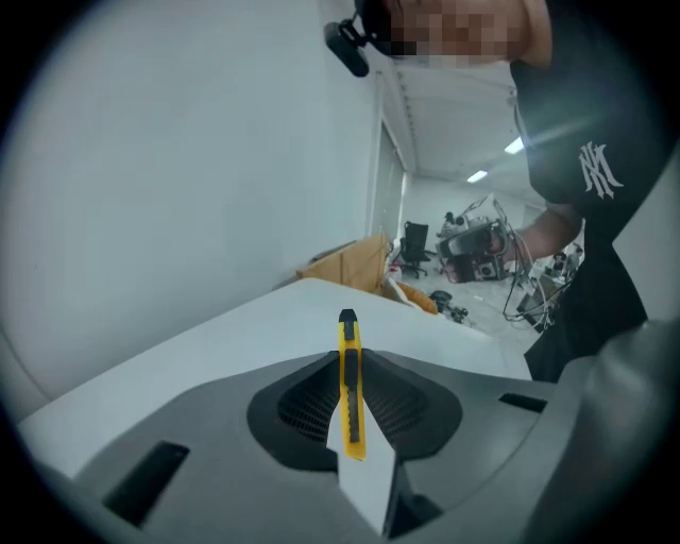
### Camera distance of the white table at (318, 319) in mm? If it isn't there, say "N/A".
328mm

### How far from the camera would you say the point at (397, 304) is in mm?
393mm

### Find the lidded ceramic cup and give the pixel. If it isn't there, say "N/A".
N/A

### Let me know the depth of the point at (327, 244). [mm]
947mm

